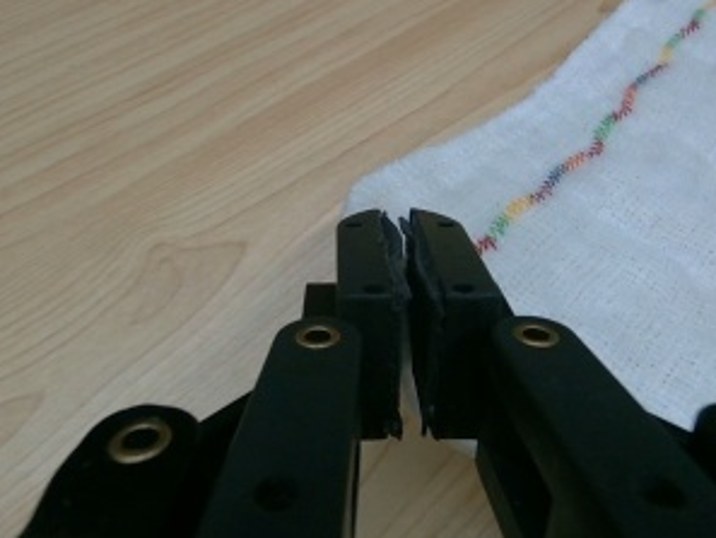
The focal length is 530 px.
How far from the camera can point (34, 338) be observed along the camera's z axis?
143 millimetres

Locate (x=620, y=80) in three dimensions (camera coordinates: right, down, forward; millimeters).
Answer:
(98, -70, 194)

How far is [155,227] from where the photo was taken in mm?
160

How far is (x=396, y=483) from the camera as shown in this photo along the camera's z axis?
0.126 metres

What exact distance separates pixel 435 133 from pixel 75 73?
13.4cm

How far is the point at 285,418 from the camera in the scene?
6.2 centimetres

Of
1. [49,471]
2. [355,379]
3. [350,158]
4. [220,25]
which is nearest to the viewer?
[355,379]

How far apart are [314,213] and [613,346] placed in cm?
9.3

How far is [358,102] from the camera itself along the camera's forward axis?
187 mm

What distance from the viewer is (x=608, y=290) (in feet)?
0.474

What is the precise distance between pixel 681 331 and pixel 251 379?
11.4cm

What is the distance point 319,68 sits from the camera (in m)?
0.195

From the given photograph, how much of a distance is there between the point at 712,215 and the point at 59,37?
241 mm

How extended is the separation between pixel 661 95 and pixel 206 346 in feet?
0.592

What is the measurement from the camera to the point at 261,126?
0.181 meters

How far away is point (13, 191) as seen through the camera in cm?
16.6

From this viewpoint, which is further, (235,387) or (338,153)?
(338,153)

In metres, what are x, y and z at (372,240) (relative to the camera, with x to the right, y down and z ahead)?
(0.003, -0.006, 0.103)

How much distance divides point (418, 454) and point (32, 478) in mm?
94

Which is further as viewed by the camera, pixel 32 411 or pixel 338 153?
pixel 338 153

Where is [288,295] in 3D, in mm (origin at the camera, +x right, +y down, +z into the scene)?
(-20, 8, 150)

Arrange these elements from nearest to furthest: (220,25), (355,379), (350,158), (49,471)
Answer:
(355,379) < (49,471) < (350,158) < (220,25)

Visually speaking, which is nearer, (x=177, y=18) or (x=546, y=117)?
(x=546, y=117)
